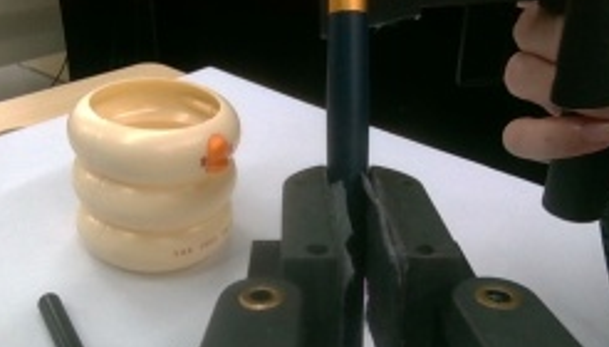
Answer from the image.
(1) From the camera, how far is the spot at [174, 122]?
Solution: 36.6 cm
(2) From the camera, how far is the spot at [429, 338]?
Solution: 7.5 cm
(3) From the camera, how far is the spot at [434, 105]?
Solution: 102.5 cm
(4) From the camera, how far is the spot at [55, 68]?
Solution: 184.4 cm
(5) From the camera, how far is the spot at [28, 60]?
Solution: 170.4 cm
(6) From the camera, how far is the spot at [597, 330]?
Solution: 35.0 cm
